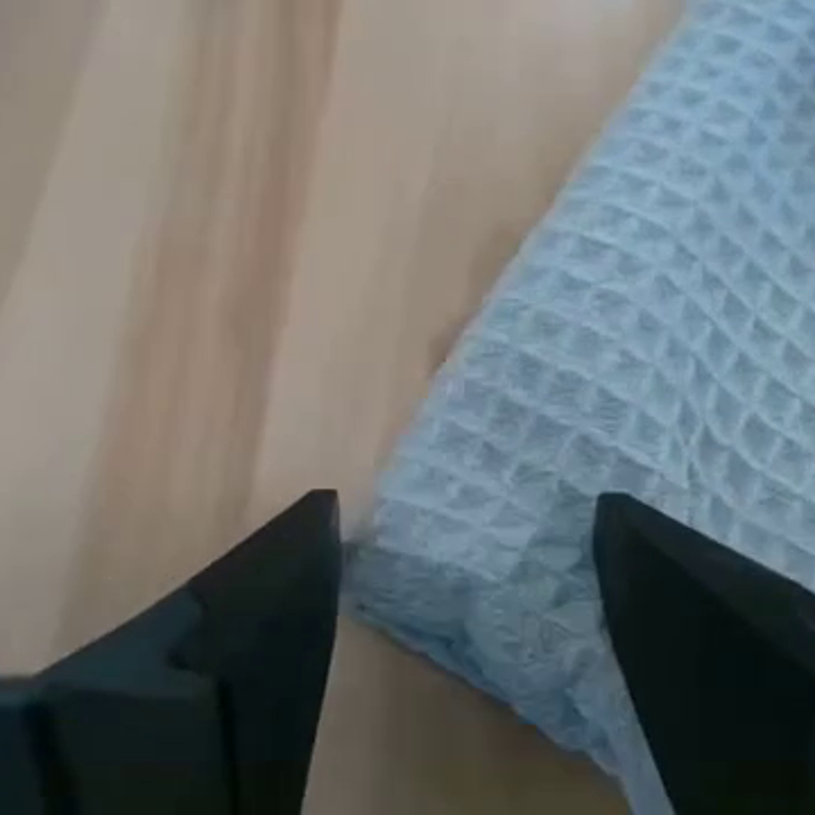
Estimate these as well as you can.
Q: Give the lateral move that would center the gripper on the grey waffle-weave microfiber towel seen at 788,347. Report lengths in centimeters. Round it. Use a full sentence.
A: Laterally, the grey waffle-weave microfiber towel seen at 788,347 lies away from the gripper tips by 6 cm right.
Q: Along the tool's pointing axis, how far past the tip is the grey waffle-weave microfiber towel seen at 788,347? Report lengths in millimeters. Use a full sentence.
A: To be level with the grey waffle-weave microfiber towel seen at 788,347, the gripper must still advance 28 mm.
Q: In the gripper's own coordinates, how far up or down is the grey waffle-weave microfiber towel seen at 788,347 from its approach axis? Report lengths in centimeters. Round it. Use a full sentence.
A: The gripper's vertical error to the grey waffle-weave microfiber towel seen at 788,347, expressed in its own frame, is 2 cm up.
